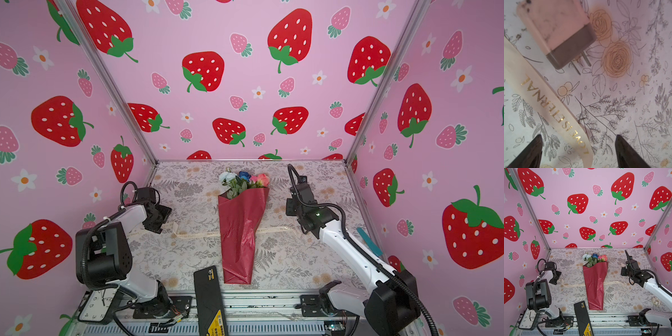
From the wrist camera, does the cream ribbon located at (539, 87) show up left or right of the gripper?
Should be left.
vertical gripper-frame offset to the cream ribbon located at (539, 87)?
Shift 1.5 inches up to line up.
How much approach distance remains between the fingertips and the cream ribbon located at (539, 87)?
Roughly 1.0 inches ahead of the tips.
